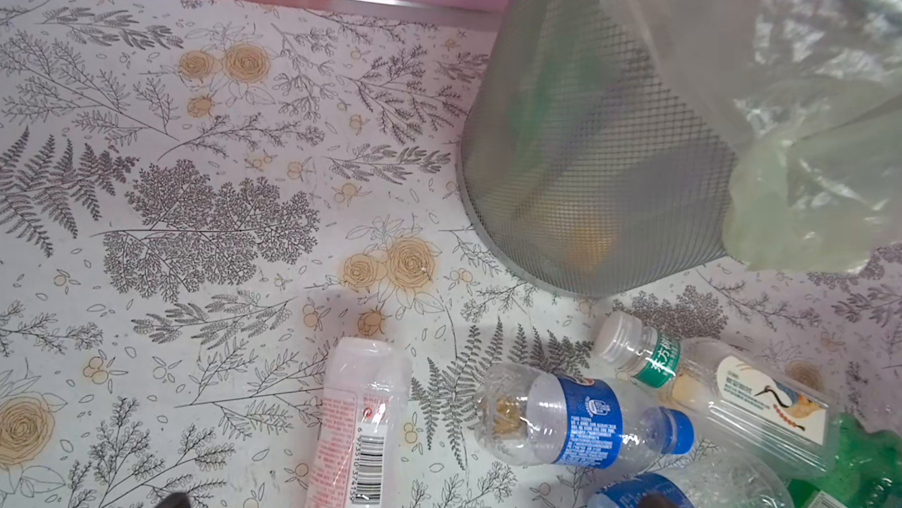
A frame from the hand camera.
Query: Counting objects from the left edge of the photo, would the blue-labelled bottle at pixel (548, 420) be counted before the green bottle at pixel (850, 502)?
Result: Yes.
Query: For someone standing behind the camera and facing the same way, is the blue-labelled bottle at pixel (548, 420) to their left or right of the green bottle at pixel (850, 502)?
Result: Left.
